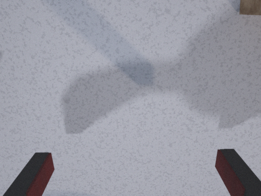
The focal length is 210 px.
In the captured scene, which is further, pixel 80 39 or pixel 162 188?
pixel 162 188

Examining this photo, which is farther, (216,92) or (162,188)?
(162,188)

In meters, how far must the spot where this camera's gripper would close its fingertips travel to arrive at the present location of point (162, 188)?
0.061

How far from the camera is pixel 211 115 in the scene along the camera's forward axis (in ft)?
0.454

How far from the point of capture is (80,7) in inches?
4.40

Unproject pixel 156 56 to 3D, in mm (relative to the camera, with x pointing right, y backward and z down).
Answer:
(15, -123, -24)

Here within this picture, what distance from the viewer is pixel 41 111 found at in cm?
13.5

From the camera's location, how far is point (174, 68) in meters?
0.125

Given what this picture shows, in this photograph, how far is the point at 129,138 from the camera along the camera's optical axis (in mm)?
144

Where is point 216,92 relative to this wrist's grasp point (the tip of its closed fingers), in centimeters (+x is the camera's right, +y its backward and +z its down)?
(5.1, -1.5, -3.7)

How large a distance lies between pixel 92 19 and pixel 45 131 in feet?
0.259

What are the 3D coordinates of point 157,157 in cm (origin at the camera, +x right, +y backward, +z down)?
(1.9, -15.1, 4.3)

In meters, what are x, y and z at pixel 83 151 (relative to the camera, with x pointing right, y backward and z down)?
(-0.033, -0.147, 0.037)

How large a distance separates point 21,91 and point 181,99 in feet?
0.325

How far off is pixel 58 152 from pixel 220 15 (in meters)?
0.133

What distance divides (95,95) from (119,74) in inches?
0.79

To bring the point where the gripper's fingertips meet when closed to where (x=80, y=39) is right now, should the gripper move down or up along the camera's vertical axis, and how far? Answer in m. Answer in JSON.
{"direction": "up", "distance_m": 0.067}

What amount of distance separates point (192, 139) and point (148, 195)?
5.9 cm

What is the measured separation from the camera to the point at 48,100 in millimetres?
132

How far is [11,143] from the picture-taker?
144 mm

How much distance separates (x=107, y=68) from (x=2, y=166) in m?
0.105

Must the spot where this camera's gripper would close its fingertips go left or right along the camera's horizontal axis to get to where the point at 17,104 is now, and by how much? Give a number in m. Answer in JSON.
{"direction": "left", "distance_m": 0.073}

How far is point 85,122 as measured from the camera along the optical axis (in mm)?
139

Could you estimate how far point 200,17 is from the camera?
4.52 inches
